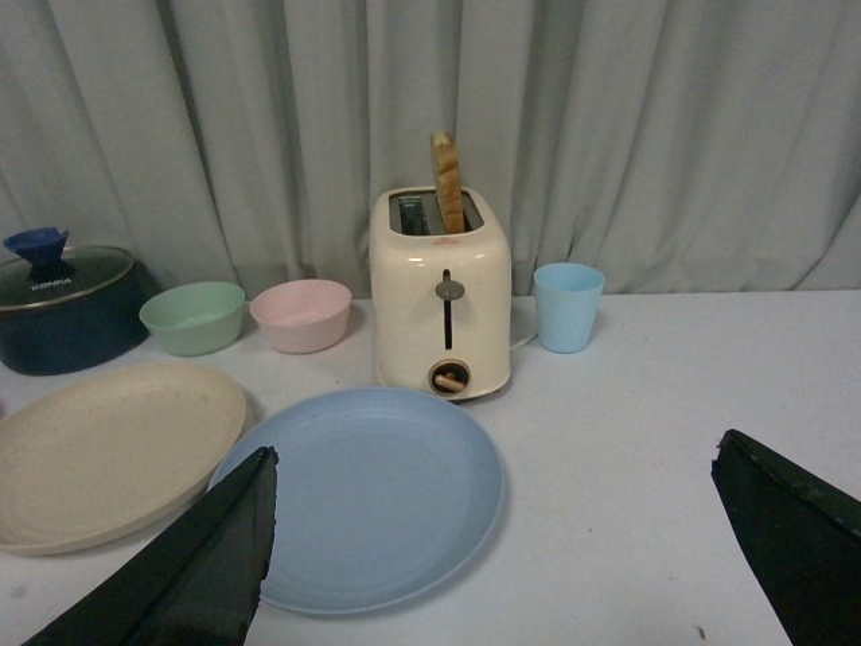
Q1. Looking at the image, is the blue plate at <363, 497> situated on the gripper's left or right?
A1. Left

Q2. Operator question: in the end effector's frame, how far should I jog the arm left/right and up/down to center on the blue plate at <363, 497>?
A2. 6.2 centimeters left, 25.8 centimeters down

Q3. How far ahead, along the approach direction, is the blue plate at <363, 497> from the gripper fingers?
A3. 22.5 centimeters

